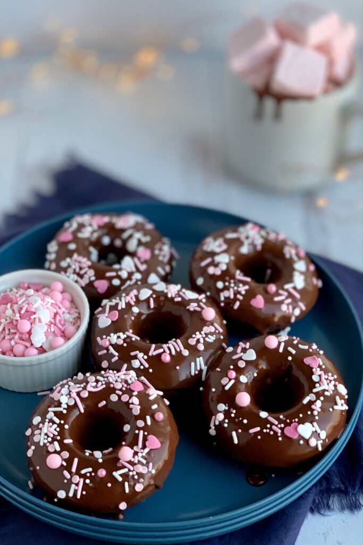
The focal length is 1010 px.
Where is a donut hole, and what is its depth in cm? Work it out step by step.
Location: (98, 430)
Edge pixels: (69, 434), (122, 427)
Size in the image = √((122 - 69)² + (434 - 427)²) = 53 px
Physical size ≈ 2.7 cm
Distance from the camera = focal length × physical size / size in the image = 1010 × 2.7 / 53 = 51.5 cm
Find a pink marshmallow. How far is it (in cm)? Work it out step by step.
Location: (307, 24)
Edge pixels: (275, 22), (338, 25)
Size in the image = √((338 - 275)² + (25 - 22)²) = 63 px
Physical size ≈ 4.4 cm
Distance from the camera = focal length × physical size / size in the image = 1010 × 4.4 / 63 = 70.5 cm
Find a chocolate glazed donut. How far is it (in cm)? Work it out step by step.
Location: (101, 442)
Edge pixels: (30, 470), (171, 413)
Size in the image = √((171 - 30)² + (470 - 413)²) = 152 px
Physical size ≈ 7.4 cm
Distance from the camera = focal length × physical size / size in the image = 1010 × 7.4 / 152 = 49.2 cm
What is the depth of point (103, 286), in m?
0.57
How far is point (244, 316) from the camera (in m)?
0.56
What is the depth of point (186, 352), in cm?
52.9
